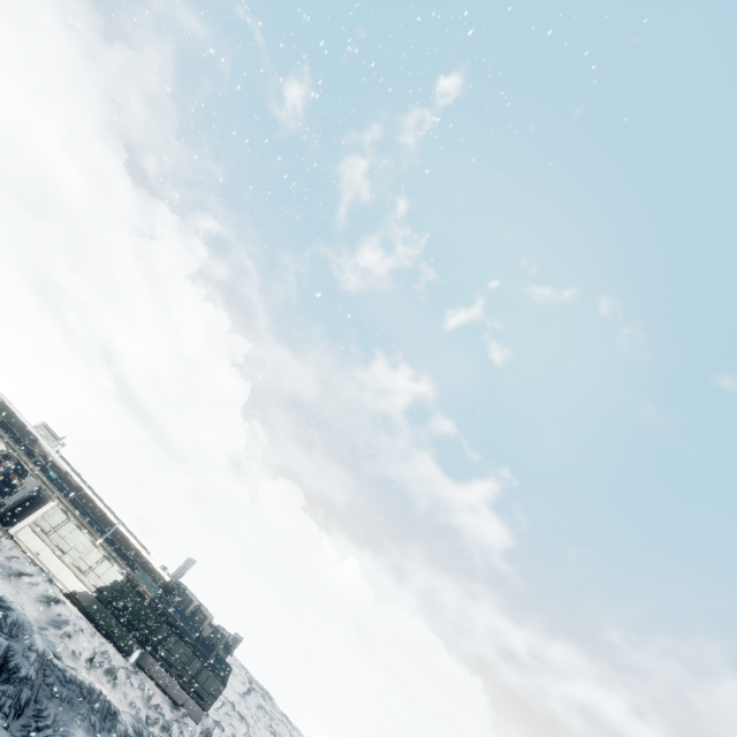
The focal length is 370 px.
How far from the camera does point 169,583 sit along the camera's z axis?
29906 millimetres

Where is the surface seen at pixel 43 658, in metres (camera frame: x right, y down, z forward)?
(-11.06, 9.84, 12.52)

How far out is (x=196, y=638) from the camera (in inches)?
1099

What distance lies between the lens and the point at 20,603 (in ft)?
62.9

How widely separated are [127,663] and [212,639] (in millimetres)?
6900

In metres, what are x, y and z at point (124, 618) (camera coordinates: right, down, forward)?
(-16.77, 17.25, 25.38)

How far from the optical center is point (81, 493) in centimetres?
2802

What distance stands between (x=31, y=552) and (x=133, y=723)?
14820mm

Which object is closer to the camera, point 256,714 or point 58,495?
point 58,495

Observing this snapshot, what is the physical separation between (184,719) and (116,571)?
36.0 feet

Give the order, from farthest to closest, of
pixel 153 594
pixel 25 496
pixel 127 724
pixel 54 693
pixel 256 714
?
pixel 256 714 > pixel 153 594 > pixel 25 496 > pixel 127 724 > pixel 54 693

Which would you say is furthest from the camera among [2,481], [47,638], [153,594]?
[2,481]

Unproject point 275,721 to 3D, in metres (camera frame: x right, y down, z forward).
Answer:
(-11.45, 43.61, 45.53)

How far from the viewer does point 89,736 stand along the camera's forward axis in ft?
39.7

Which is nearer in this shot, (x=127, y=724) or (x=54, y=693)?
(x=54, y=693)

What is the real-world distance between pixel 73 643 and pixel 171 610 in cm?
765

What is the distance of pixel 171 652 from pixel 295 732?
3814cm

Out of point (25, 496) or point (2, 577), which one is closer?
point (2, 577)

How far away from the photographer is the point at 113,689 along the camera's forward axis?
20.6 metres

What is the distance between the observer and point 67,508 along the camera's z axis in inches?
1014

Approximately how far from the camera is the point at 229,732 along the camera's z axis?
31.2 metres

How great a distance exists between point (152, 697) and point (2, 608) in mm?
17392

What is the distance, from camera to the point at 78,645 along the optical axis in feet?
65.8
